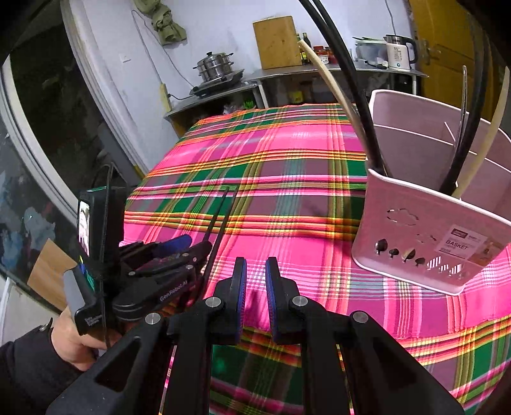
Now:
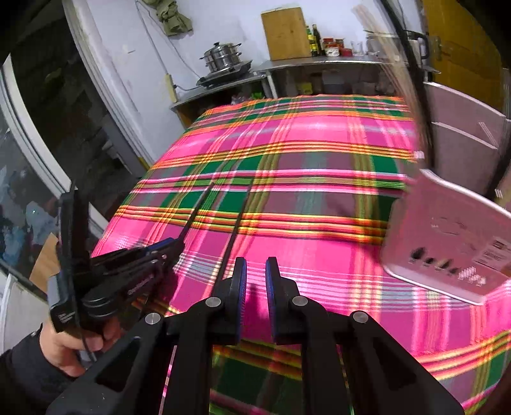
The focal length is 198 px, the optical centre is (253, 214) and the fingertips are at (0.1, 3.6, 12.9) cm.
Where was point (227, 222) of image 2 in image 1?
[215, 223]
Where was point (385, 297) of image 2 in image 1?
[355, 286]
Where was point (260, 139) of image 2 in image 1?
[247, 149]
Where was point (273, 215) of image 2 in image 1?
[255, 216]
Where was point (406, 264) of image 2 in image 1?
[372, 256]
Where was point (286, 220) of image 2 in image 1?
[266, 221]
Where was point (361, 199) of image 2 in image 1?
[335, 200]
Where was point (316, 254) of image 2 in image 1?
[291, 250]
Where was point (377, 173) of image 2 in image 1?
[351, 176]
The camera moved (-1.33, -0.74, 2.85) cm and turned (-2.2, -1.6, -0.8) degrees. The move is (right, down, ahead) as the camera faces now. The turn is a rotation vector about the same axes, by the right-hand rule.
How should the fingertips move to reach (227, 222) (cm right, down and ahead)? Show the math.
In image 1: (215, 223)
Lens distortion: small
Without the rotation = (215, 223) rotated by (2.2, 1.6, 0.8) degrees = (221, 215)
Shift in y = 215 - 222 = -7 px, too small to triangulate
Depth ≈ 23.8 cm
Right of the camera = (x - centre x) × depth / focal length = (227 - 253) × 23.8 / 198 = -3.1 cm
Down from the camera = (y - centre y) × depth / focal length = (222 - 214) × 23.8 / 198 = 1.0 cm
From the fingertips = (right, down, depth) - fingertips = (-3.1, 1.0, 23.8) - (0.1, 3.6, 12.9) = (-3.2, -2.6, 10.9) cm
Between the fingers? no
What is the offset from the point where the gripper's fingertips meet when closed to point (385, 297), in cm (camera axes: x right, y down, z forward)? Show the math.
In image 1: (355, 286)
Lens distortion: too large to triangulate
Depth ≈ 12.7 cm
Right of the camera ≈ 11.1 cm
Down from the camera ≈ 6.9 cm
From the fingertips = (right, down, depth) - fingertips = (11.1, 6.9, 12.7) - (0.1, 3.6, 12.9) = (11.0, 3.3, -0.2) cm
Between the fingers? no
